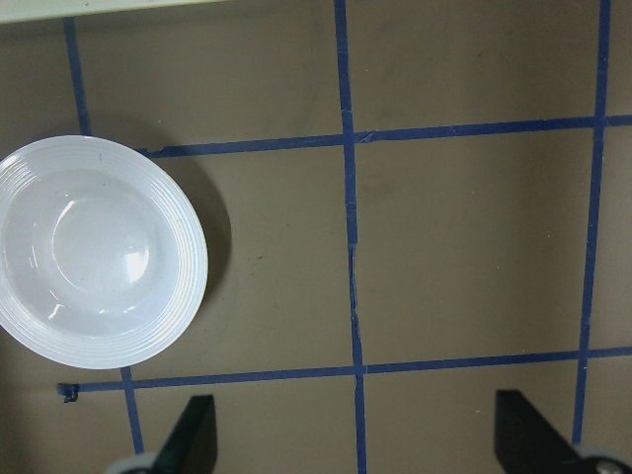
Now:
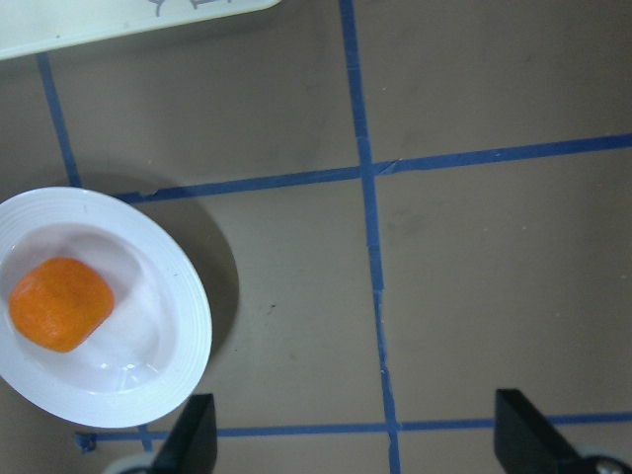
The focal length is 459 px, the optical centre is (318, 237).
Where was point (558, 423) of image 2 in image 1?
[498, 364]
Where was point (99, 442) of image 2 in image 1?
[81, 394]
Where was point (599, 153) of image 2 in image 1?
[532, 134]
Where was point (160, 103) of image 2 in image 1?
[173, 70]
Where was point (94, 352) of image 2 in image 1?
[89, 298]
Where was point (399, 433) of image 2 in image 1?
[365, 375]
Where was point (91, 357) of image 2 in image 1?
[90, 304]
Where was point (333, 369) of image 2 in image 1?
[310, 316]
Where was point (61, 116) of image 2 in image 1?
[80, 75]
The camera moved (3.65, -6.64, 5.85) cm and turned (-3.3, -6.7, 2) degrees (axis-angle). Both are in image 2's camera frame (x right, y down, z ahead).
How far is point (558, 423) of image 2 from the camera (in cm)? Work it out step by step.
Match in image 1: (498, 364)
Lens distortion: small
Corrected for the turn = (498, 364) rotated by (3.3, 6.7, -2) degrees = (564, 335)
Parallax in y = 335 - 423 = -88 px
Pixels from centre = 335 - 237 = 98 px
Depth = (focal length * move down - pixels from centre * move ahead) / parallax = (459 * (-6.64) - 98 * 5.85) / (-88) = (-3047.76 - 573.3) / (-88) = -3621.06 / (-88) = 41.1 cm
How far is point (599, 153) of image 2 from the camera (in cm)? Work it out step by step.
Match in image 1: (532, 134)
Lens distortion: small
Corrected for the turn = (532, 134) rotated by (3.3, 6.7, -2) degrees = (601, 89)
Parallax in y = 89 - 153 = -64 px
Pixels from centre = 89 - 237 = -148 px
Depth = (focal length * move down - pixels from centre * move ahead) / parallax = (459 * (-6.64) - (-148) * 5.85) / (-64) = (-3047.76 - (-865.8)) / (-64) = -2181.96 / (-64) = 34.1 cm
